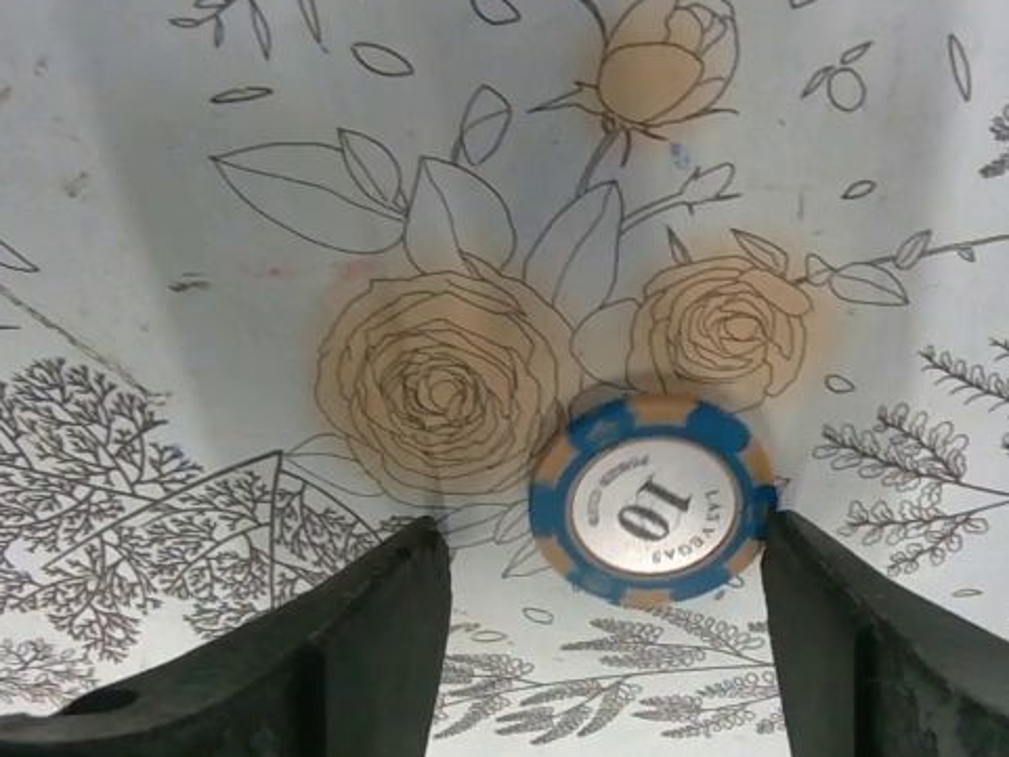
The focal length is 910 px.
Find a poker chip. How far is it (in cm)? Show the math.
Location: (655, 477)
Opposite edges: (529, 500), (775, 500)
Span in pixels = 775 − 529 = 246 px
Physical span ≈ 4.0 cm
Depth = focal length × physical span / span in pixels = 910 × 4.0 / 246 = 14.8 cm
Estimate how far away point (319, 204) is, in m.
0.12
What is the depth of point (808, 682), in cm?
11.5
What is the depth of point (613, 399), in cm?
13.9
